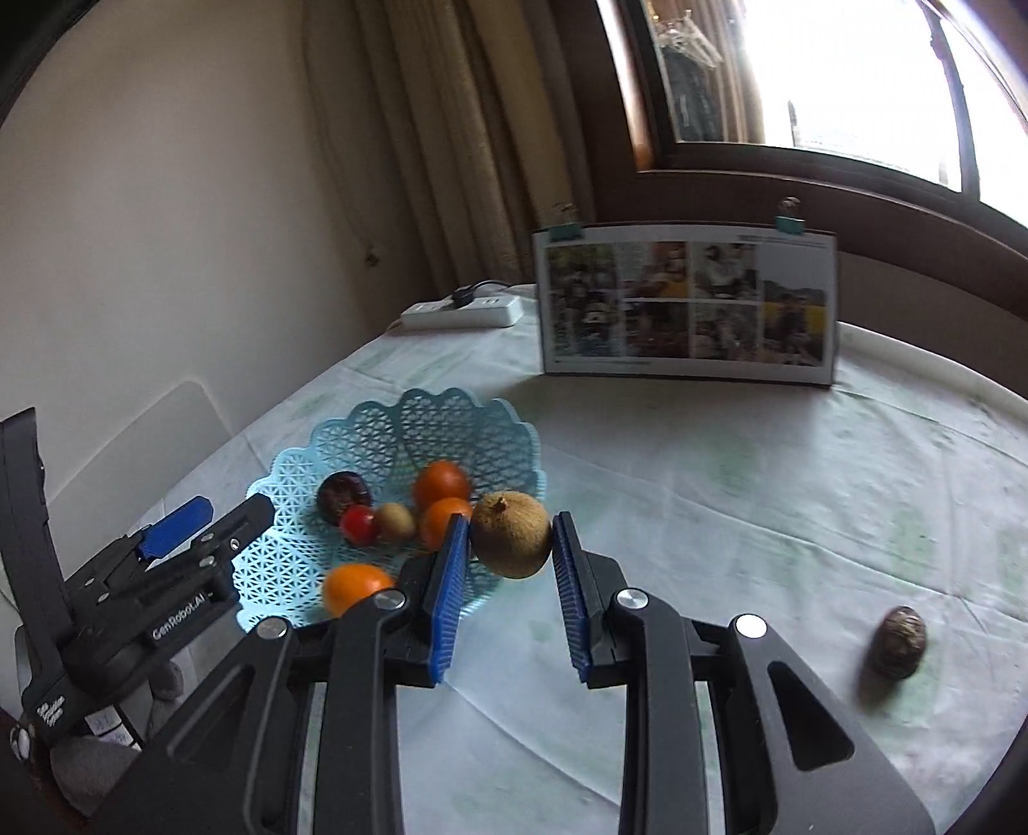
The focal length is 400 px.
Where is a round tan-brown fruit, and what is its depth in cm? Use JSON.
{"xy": [514, 550], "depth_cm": 11.1}
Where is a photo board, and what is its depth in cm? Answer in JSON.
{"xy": [688, 302], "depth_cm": 31.4}
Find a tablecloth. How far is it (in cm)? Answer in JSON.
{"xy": [739, 501], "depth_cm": 22.1}
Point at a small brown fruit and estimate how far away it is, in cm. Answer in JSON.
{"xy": [394, 521], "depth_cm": 24.1}
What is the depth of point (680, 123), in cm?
61.7
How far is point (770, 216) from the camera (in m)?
0.514
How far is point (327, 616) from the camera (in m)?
0.203
